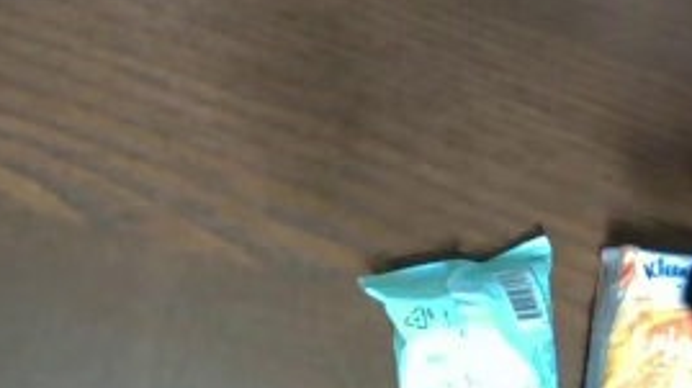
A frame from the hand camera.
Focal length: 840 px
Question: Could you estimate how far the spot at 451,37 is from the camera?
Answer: approx. 38.3 cm

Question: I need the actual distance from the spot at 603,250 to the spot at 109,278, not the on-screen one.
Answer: approx. 21.2 cm

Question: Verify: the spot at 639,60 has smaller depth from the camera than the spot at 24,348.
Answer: no

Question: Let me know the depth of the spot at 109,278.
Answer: approx. 34.7 cm

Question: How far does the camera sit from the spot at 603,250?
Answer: approx. 36.5 cm

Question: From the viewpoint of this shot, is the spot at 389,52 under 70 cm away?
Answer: yes

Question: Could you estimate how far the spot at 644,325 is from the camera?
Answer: approx. 33.6 cm

